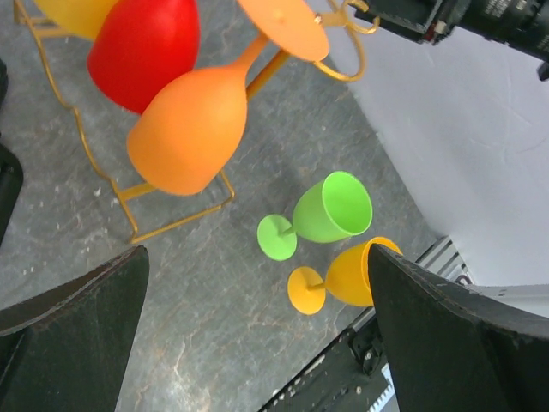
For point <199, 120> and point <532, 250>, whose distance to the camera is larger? point <532, 250>
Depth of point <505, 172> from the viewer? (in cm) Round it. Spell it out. seventy-two centimetres
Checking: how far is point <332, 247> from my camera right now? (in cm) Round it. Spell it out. sixty-five centimetres
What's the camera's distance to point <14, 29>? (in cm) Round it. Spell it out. forty-eight centimetres
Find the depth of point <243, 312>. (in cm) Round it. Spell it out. fifty-two centimetres
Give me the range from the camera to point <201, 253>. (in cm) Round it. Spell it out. fifty-two centimetres
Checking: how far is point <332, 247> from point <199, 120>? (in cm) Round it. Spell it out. forty-four centimetres
